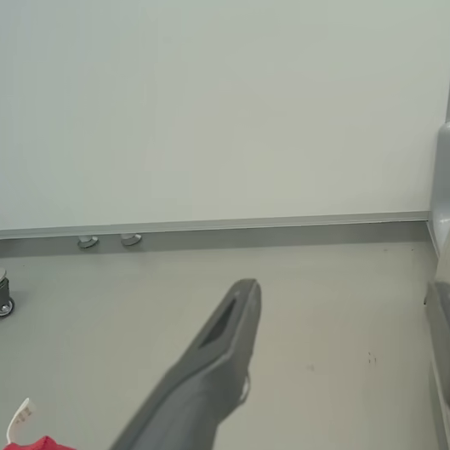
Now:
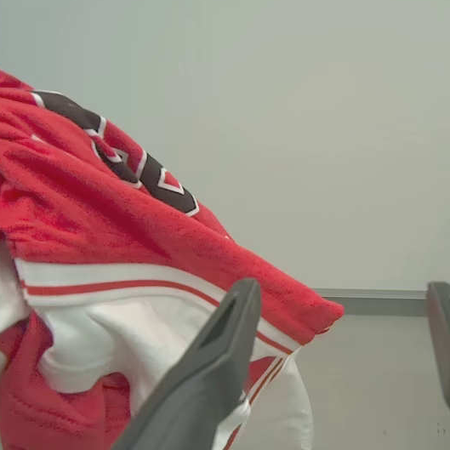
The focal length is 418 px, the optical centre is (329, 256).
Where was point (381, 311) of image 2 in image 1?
[310, 240]
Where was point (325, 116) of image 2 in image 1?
[216, 3]
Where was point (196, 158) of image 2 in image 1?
[64, 67]
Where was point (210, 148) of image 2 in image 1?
[79, 52]
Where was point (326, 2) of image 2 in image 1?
out of view
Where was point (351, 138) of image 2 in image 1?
[252, 31]
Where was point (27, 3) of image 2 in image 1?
out of view
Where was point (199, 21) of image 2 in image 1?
out of view
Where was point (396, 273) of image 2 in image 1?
[321, 196]
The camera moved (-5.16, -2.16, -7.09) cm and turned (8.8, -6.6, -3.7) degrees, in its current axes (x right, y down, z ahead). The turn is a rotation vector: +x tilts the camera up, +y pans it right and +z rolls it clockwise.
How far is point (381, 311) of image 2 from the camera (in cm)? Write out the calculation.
In image 1: (310, 240)
Lens distortion: small
Without the rotation = (310, 240) rotated by (-8.8, 6.6, 3.7) degrees = (357, 305)
Disparity in x = 357 - 381 = -24 px
Pixels from centre = 357 - 329 = 28 px
Depth = (focal length * move right - pixels from centre * move ahead) / disparity = (418 * (-5.16) - 28 * (-7.09)) / (-24) = (-2156.88 - (-198.52)) / (-24) = -1958.36 / (-24) = 81.6 cm
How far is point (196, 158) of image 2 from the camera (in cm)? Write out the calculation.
In image 1: (64, 67)
Lens distortion: too large to triangulate
Estimated depth ≈ 66.9 cm
